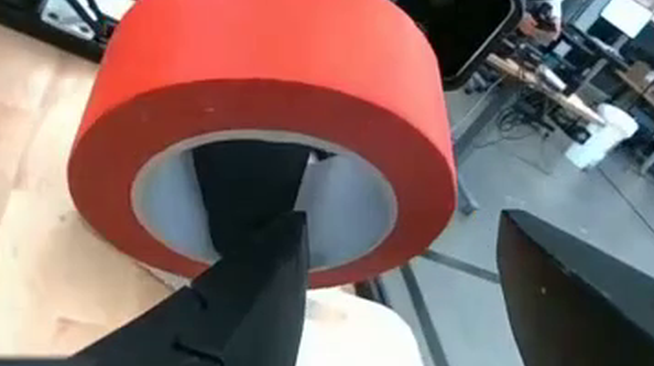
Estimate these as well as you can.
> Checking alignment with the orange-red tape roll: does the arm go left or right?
Left.
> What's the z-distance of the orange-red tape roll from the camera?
3.4 inches.
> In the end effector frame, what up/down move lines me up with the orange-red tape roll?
Up 1.5 inches.
